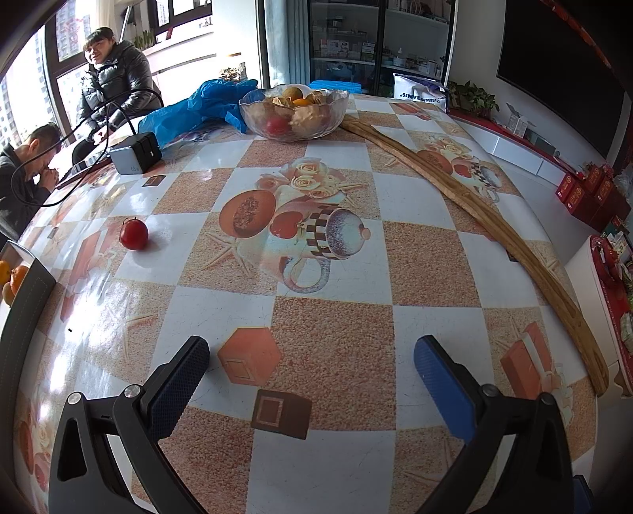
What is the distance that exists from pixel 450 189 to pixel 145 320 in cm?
24.4

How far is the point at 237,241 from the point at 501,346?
0.178 m

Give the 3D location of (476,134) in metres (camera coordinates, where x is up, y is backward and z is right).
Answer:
(0.973, -1.241, 1.193)

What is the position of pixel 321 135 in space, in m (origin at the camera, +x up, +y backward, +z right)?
(0.144, -0.234, 0.012)

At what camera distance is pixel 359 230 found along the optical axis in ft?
0.516

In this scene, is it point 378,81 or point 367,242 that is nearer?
point 367,242

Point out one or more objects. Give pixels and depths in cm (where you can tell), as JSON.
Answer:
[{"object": "glass bowl", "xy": [294, 113]}, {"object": "blue plastic bag", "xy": [198, 105], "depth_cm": 24.3}, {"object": "long wooden board", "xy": [493, 219], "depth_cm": 15.4}, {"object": "small black box", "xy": [137, 152], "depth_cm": 19.8}, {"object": "red fruit", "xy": [133, 234], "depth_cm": 13.9}]

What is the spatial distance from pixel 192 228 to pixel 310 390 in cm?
13.5

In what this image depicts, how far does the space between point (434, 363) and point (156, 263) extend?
0.564 feet

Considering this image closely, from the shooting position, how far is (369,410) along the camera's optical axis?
0.094 metres

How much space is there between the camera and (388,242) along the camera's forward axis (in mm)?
151

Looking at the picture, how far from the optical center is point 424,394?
0.316ft

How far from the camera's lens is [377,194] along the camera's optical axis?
0.593ft

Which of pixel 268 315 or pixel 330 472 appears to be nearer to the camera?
pixel 330 472

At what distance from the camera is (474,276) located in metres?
0.135

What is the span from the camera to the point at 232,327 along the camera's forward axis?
0.387ft

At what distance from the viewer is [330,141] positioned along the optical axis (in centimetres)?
23.9

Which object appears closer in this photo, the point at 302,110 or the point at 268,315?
the point at 268,315
